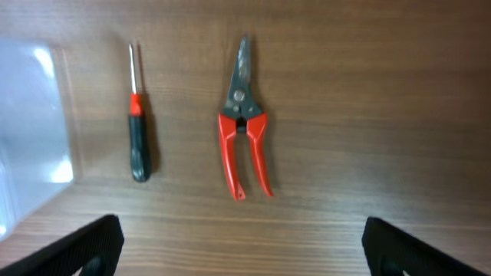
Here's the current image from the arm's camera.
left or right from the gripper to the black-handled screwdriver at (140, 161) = Left
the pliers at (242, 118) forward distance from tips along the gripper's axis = 6.7 inches
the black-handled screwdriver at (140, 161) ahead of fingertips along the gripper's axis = 6.3 inches
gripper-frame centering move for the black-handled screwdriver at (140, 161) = 4.4 inches to the left; 2.5 inches down
